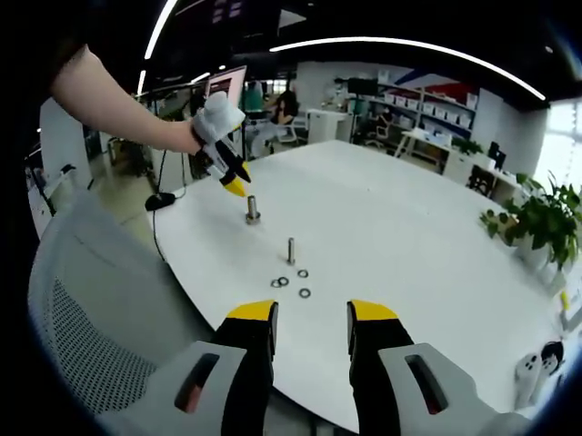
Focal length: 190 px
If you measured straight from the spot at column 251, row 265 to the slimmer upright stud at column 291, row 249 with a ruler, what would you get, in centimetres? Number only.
8.4
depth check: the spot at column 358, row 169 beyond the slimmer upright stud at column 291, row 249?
yes
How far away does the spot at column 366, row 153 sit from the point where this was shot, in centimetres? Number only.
105.1
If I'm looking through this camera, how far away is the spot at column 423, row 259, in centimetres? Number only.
36.9
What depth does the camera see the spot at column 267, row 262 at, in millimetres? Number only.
348
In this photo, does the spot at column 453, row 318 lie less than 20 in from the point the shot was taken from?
yes
